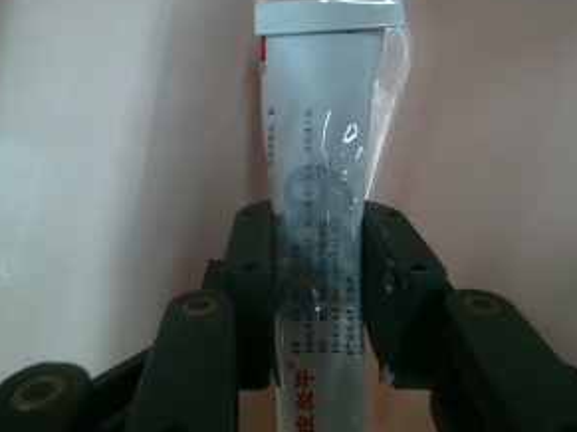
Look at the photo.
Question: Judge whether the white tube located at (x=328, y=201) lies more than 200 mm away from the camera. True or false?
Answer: False.

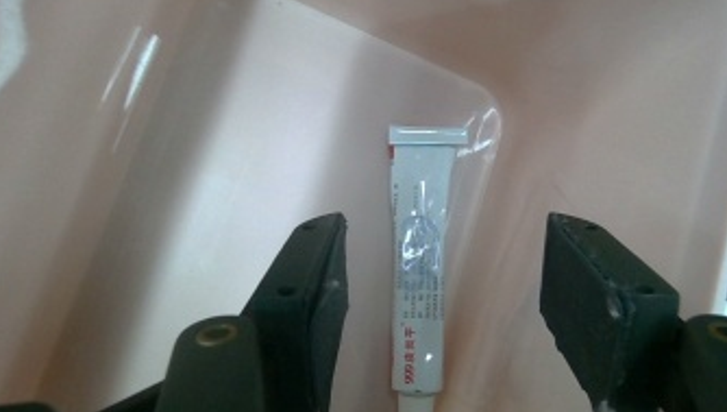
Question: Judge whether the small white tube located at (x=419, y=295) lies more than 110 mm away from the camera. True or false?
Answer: True.

